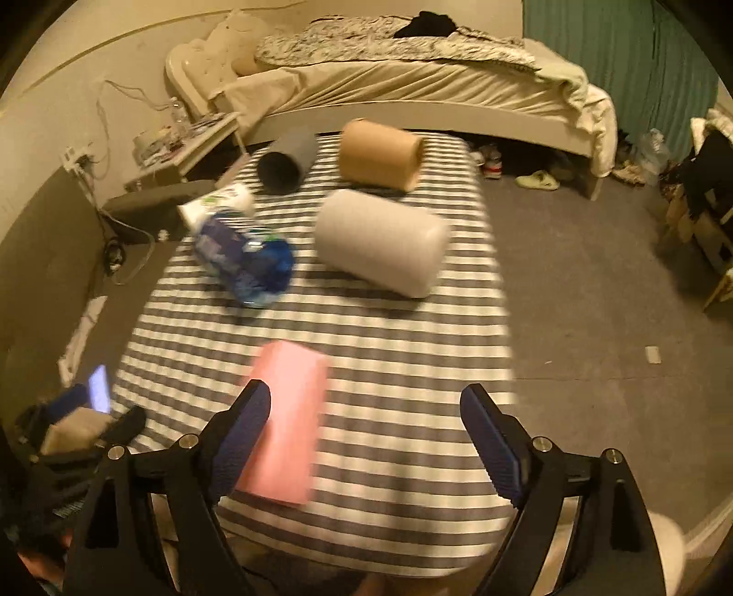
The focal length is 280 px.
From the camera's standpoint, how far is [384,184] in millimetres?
314

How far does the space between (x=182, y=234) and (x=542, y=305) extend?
3.745 feet

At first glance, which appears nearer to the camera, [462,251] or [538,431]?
[462,251]

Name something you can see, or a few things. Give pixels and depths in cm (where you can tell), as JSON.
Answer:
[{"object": "pink block", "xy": [287, 422], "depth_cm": 14.7}, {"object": "tan cup", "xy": [380, 154], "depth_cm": 27.9}, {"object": "white printed cup", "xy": [220, 204]}, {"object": "blue packet", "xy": [248, 259], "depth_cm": 20.1}, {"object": "dark cup", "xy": [284, 168], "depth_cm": 33.0}, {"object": "grey-white cup", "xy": [383, 243], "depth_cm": 20.1}]

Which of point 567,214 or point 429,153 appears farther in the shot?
point 567,214

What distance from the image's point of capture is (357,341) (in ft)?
0.735

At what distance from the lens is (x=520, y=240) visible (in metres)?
0.947

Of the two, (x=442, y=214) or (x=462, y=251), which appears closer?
(x=462, y=251)

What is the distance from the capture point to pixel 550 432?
1.883ft

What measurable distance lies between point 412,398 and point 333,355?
7.1 cm

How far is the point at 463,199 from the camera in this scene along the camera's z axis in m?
0.308

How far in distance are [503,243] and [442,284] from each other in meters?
0.860

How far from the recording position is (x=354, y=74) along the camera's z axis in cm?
87.4

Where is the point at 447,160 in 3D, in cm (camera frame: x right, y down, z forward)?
(12.1, -21.7, 36.4)

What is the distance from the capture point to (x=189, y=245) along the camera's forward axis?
0.326 m

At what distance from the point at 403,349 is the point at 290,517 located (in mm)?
153

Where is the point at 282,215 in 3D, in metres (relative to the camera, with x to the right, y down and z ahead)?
(-0.104, -0.116, 0.329)

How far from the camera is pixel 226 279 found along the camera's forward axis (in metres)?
0.222
